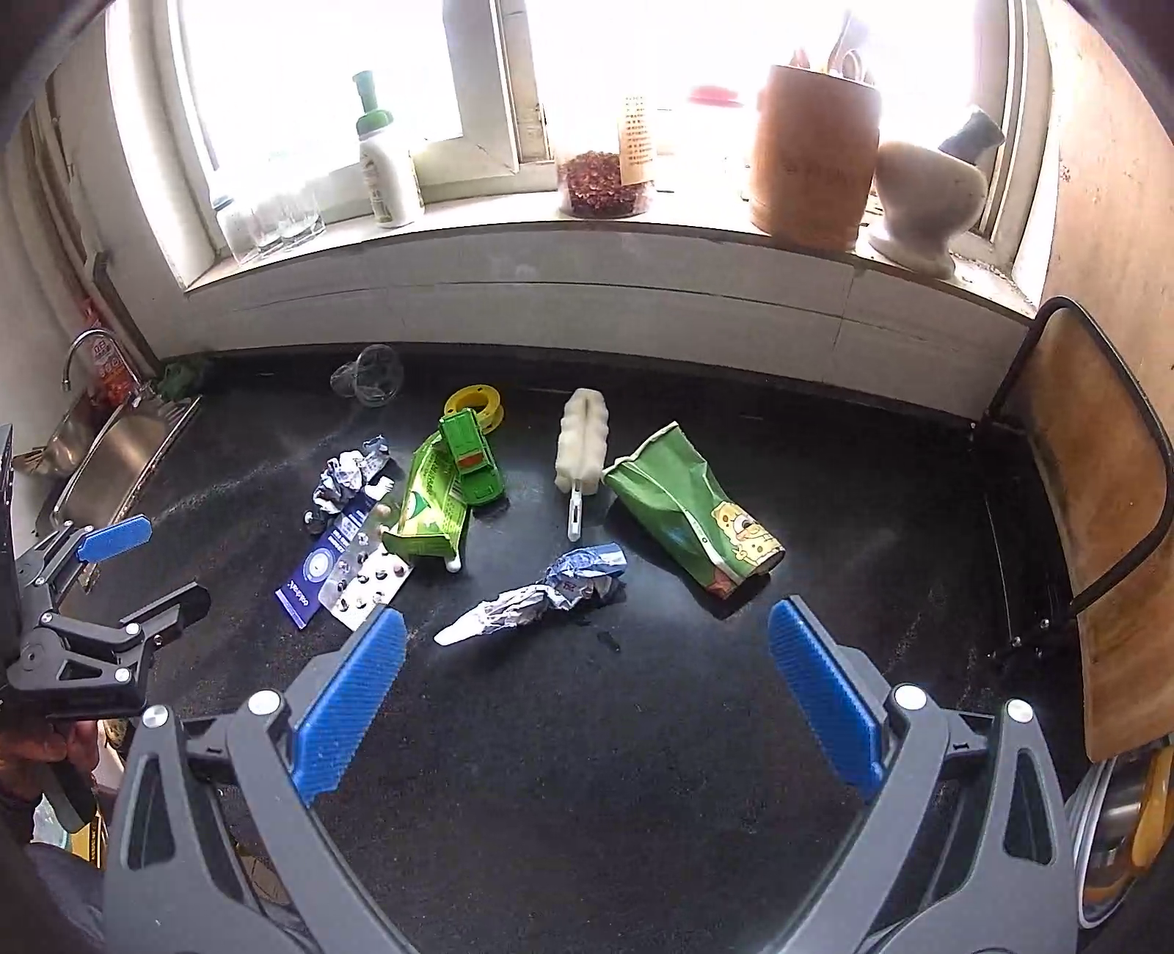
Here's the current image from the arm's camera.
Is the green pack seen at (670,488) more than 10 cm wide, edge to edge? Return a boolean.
false
